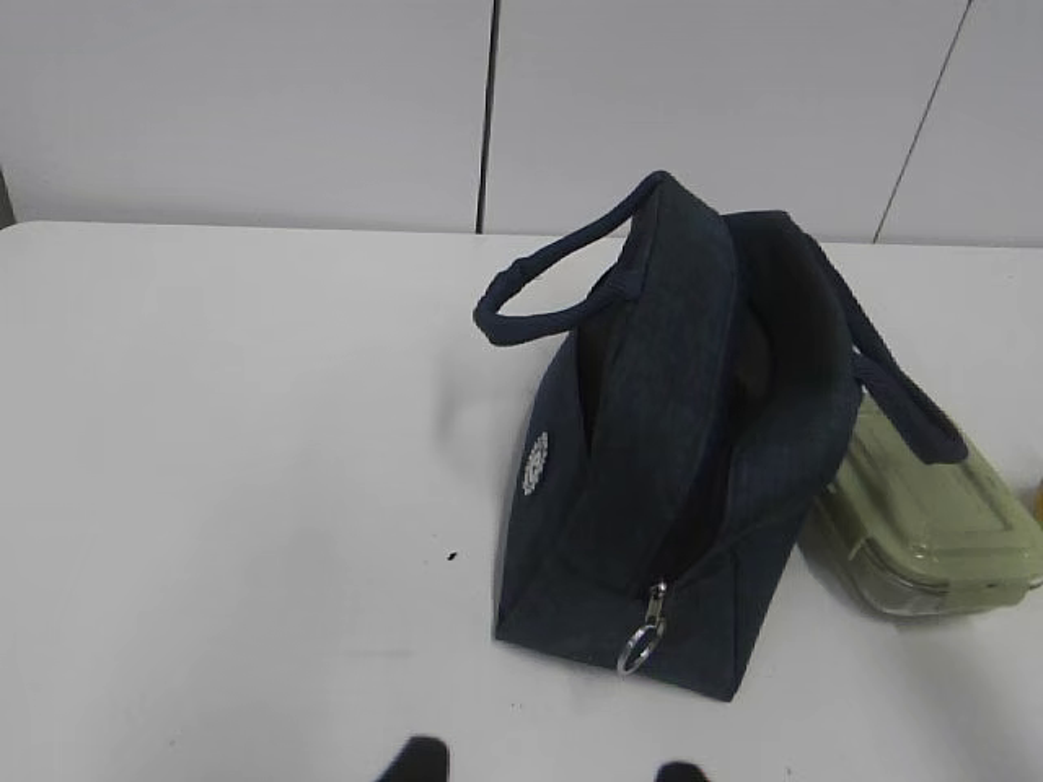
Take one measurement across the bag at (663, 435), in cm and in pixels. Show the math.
Actual span ~ 22.8 cm
Edge pixels: (499, 605), (829, 264)
Span in pixels = sqrt((829 - 499)**2 + (605 - 264)**2) = 475 px
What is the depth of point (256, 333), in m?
0.60
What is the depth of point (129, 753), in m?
0.36
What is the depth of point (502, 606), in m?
0.41
